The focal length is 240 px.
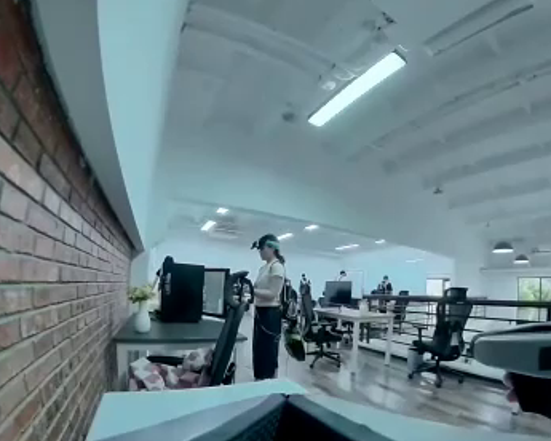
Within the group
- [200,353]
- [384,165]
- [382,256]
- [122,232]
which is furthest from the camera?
[382,256]

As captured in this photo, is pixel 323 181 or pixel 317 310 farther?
pixel 323 181

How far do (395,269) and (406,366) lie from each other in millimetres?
2386

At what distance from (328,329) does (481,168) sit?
383.8 cm

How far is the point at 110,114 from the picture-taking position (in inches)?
18.66

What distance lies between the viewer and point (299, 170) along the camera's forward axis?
370.1 cm

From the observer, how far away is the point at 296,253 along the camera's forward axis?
15.852 ft

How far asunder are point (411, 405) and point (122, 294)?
280.7 cm

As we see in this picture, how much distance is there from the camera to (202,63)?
2.059 metres

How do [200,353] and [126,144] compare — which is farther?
[200,353]

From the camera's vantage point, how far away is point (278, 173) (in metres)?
3.518

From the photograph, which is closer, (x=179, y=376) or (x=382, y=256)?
(x=179, y=376)

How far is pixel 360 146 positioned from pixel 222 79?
238.3 cm

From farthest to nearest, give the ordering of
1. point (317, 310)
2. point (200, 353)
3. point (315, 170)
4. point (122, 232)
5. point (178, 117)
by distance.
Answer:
point (315, 170), point (317, 310), point (178, 117), point (122, 232), point (200, 353)

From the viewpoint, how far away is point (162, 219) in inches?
105.02

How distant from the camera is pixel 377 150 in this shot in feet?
12.686

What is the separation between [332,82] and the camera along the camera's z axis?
6.332 feet

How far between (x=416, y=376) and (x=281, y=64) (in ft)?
11.788

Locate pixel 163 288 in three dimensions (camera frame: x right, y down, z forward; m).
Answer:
(-0.879, 0.500, 1.729)

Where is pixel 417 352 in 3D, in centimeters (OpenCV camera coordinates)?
(184.4, 160.4, 248.3)

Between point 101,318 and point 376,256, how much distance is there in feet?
16.254

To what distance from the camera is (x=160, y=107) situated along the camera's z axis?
1687 millimetres

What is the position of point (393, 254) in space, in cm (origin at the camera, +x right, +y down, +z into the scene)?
(256.6, 66.7, 488.5)
